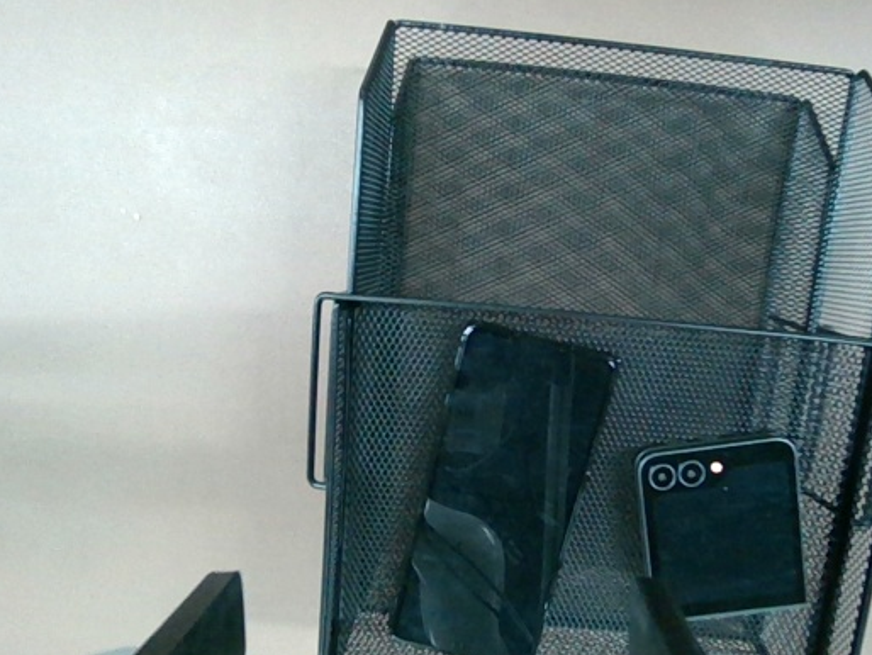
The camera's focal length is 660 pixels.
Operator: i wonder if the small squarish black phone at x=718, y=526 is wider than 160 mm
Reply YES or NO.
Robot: NO.
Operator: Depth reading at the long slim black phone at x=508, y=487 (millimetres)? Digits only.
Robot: 314
